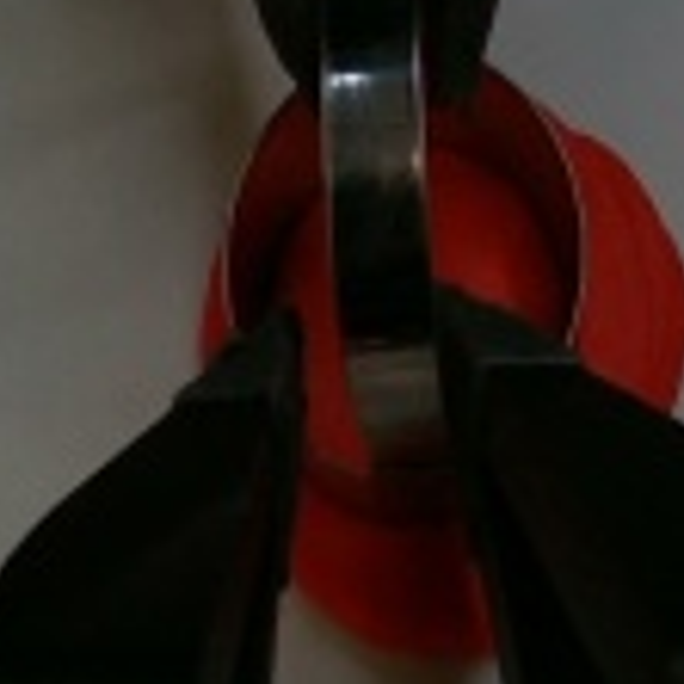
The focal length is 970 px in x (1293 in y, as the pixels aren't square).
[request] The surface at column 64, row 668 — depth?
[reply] 75 millimeters
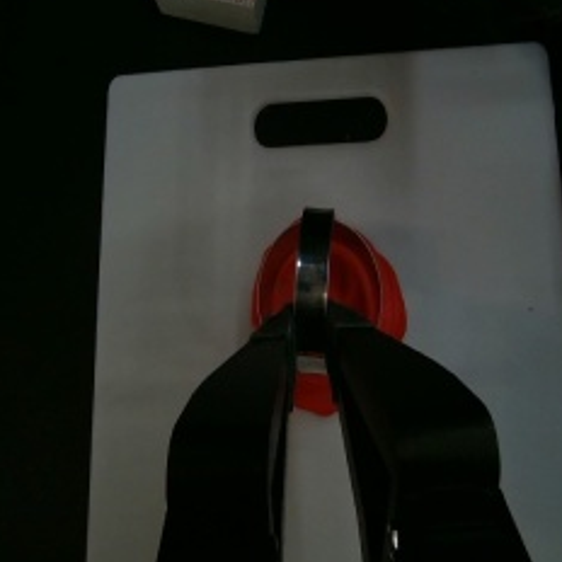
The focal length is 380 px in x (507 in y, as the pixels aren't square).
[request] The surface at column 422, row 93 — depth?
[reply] 237 millimeters
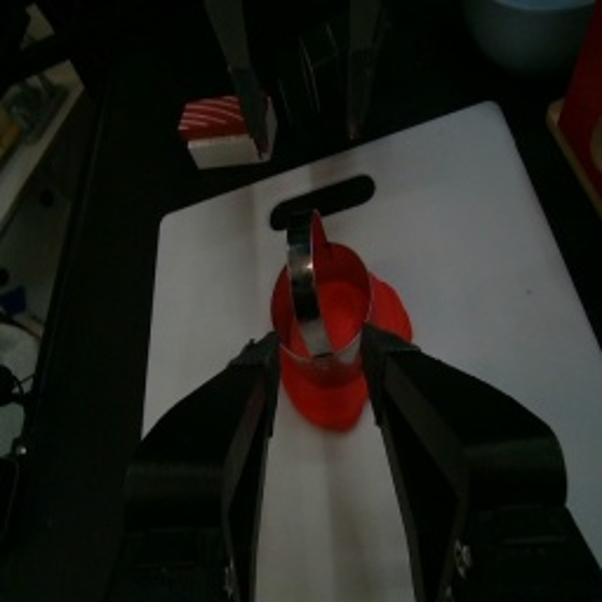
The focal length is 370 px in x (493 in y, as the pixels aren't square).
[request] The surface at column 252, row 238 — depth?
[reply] 301 millimeters
